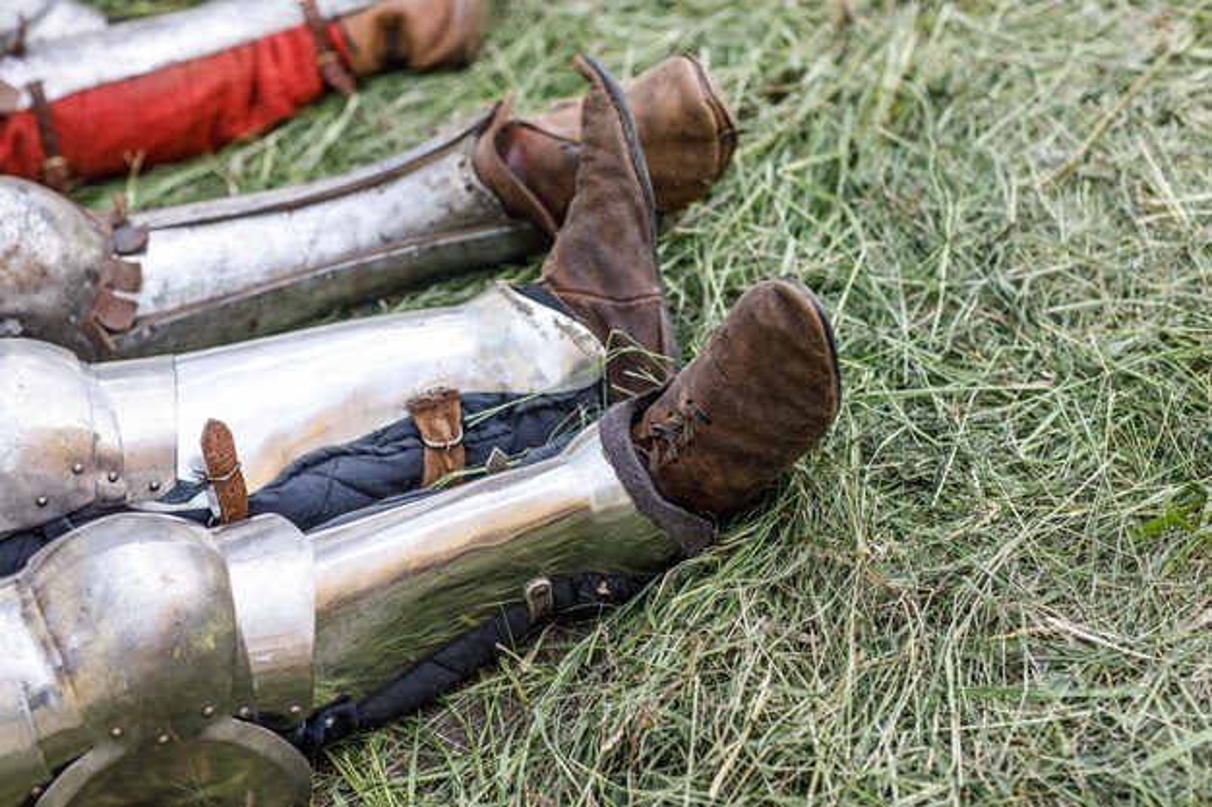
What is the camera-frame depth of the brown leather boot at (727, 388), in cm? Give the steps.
Edge pixels: (824, 311), (665, 500)
True size parallel to the image plane ≈ 34.4 cm
Size in pixels = √((824 - 665)² + (500 - 311)²) = 247 px
Focal length ≈ 1470 px
Depth = focal length × true size / size in pixels = 1470 × 34.4 / 247 = 204.7 cm
